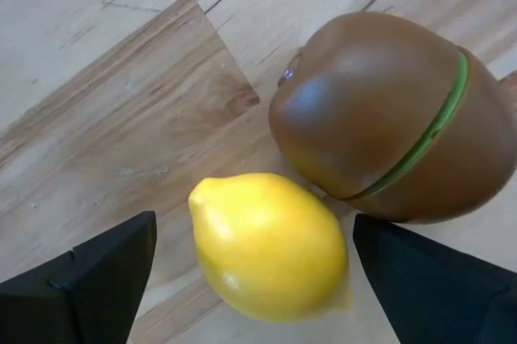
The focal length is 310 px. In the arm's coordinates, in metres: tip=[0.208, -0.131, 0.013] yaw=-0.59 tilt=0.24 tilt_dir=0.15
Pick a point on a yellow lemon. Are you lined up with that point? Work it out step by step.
Yellow lemon: pixel (266, 243)
Where the gripper would land: (253, 229)
Offset right in the image: about -0.003 m
Offset up in the image: about 0.006 m (as if seen from straight overhead; perspective puts the point's pixel below the landing spot)
Image right, in the arm's axes = (cos(yaw), sin(yaw)) = (cos(-0.59), sin(-0.59)) = (0.831, -0.556)
Image up, in the arm's axes = (-sin(yaw), cos(yaw)) = (0.556, 0.831)
Move = offset right * image right + offset up * image up = -0.003 * (0.831, -0.556) + 0.006 * (0.556, 0.831) = (0.001, 0.007) m
New position = tip + move = (0.208, -0.131) + (0.001, 0.007) = (0.209, -0.124) m
Distance to move = sqrt(0.001^2 + 0.007^2) = 0.007 m
Lined up (within 0.02 m)? 0.007 < 0.02, so yes
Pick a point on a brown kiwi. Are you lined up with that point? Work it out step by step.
Brown kiwi: pixel (396, 114)
Where the gripper would land: (253, 229)
Offset right in the image: about 0.025 m
Offset up in the image: about 0.040 m
Image right, in the arm's axes = (cos(yaw), sin(yaw)) = (cos(-0.59), sin(-0.59)) = (0.831, -0.556)
Image up, in the arm's axes = (-sin(yaw), cos(yaw)) = (0.556, 0.831)
Move = offset right * image right + offset up * image up = 0.025 * (0.831, -0.556) + 0.040 * (0.556, 0.831) = (0.043, 0.019) m
New position = tip + move = (0.208, -0.131) + (0.043, 0.019) = (0.251, -0.112) m
Distance to move = sqrt(0.043^2 + 0.019^2) = 0.047 m
Lined up (within 0.02 m)? 0.047 >= 0.02, so no
